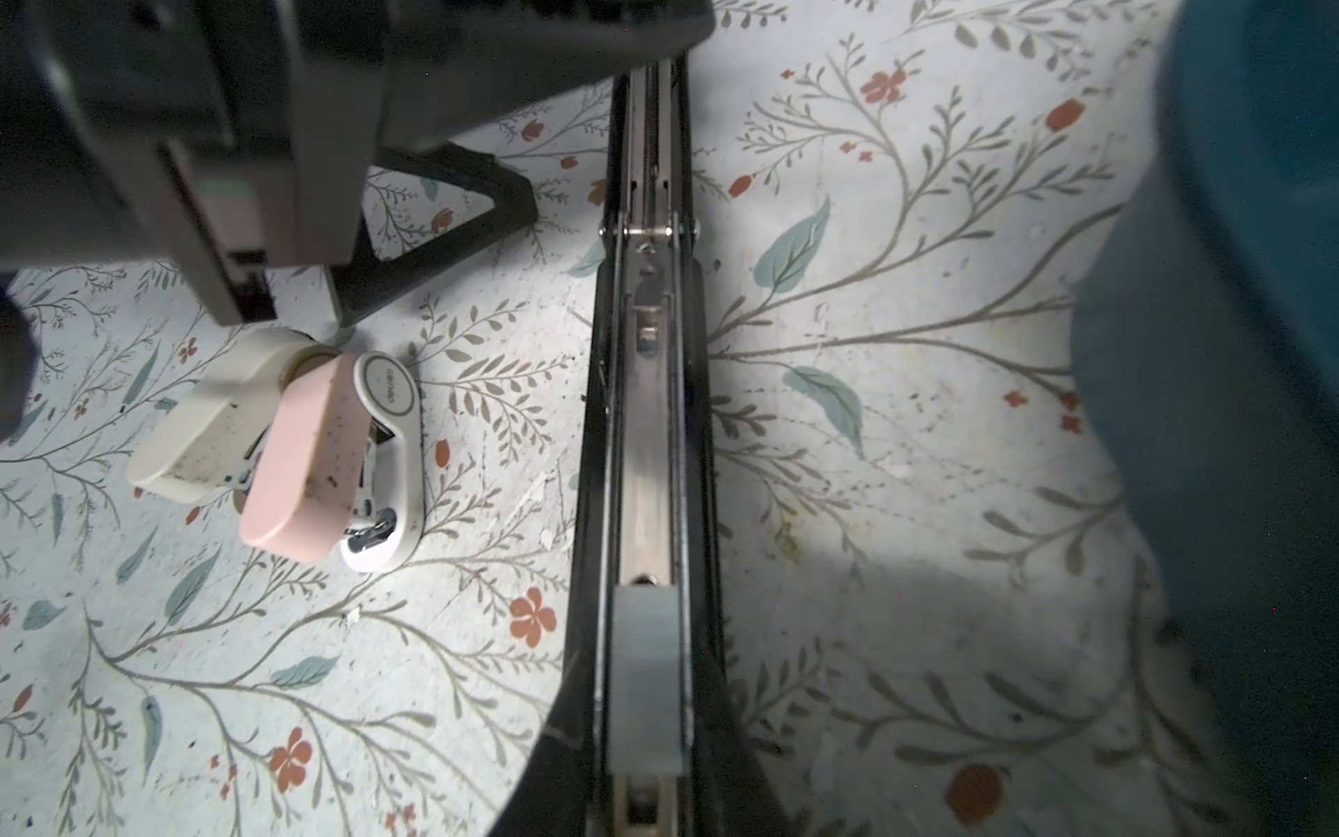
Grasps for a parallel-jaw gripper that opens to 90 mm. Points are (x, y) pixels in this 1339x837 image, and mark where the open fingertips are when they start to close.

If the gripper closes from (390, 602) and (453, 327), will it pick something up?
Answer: No

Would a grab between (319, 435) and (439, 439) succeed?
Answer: Yes

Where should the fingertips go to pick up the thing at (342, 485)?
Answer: [[342, 601], [400, 339]]

